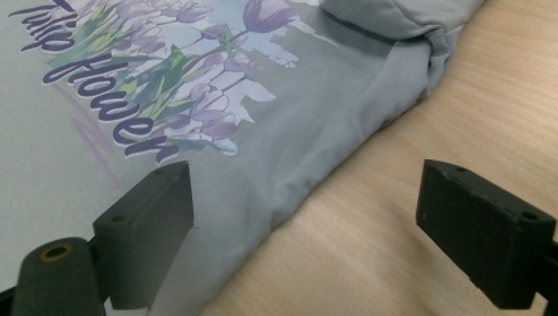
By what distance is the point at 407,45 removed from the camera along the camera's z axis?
14.5 cm

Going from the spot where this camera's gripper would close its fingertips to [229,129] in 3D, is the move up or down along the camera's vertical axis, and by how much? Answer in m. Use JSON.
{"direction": "up", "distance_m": 0.020}

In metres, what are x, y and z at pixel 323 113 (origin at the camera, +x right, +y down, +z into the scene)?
(0.021, -0.020, 0.133)

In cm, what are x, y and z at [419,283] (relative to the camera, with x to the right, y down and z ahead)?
(4.9, 4.4, 9.9)

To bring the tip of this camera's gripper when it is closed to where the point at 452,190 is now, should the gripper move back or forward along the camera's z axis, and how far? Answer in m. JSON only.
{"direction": "back", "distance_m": 0.038}

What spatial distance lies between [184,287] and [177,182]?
1.82 inches

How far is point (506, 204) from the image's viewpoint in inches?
2.45

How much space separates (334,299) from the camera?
0.10 m

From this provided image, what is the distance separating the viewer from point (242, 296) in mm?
101

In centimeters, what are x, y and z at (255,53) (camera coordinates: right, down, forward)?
(-1.3, -5.9, 16.2)

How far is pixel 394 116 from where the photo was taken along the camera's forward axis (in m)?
0.13

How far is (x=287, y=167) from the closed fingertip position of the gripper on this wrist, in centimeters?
1.0

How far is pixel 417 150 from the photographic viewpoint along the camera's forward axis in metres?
0.13

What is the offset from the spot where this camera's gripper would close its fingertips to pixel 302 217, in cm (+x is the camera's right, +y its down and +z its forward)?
(0.1, 1.8, 0.2)

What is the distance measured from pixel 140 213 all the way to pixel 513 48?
0.20 m

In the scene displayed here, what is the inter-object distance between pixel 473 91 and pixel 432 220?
94 mm

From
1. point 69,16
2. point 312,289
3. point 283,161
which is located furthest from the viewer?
point 69,16

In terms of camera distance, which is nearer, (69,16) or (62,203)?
(62,203)

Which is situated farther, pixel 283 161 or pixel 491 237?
pixel 283 161

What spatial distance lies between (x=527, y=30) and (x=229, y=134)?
0.18 metres

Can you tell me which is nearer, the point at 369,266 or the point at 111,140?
the point at 369,266

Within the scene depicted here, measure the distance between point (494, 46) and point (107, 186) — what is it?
0.692 ft

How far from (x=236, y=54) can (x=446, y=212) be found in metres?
0.13

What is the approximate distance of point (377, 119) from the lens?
4.88 inches

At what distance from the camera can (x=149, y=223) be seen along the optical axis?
0.07m

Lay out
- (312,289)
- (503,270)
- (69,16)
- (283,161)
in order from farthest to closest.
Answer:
(69,16)
(283,161)
(312,289)
(503,270)

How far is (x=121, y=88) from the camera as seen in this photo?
0.16 m
